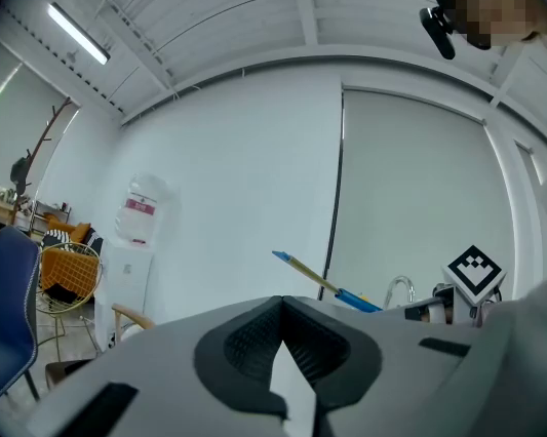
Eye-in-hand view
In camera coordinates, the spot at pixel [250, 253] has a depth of 722 mm.
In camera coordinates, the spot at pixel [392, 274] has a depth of 637 mm.
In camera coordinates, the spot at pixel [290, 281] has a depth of 634 mm.
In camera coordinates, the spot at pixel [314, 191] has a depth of 721 mm.
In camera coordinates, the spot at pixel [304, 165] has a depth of 778 mm.
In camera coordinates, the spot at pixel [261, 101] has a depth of 1056 mm.
